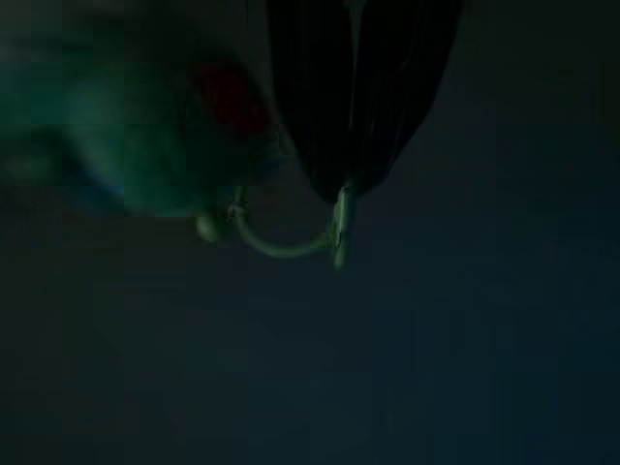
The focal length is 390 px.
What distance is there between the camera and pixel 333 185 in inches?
3.64

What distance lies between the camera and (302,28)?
0.217 feet

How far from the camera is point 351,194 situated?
0.098 metres

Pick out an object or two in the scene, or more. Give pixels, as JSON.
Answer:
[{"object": "key ring", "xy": [281, 248]}]
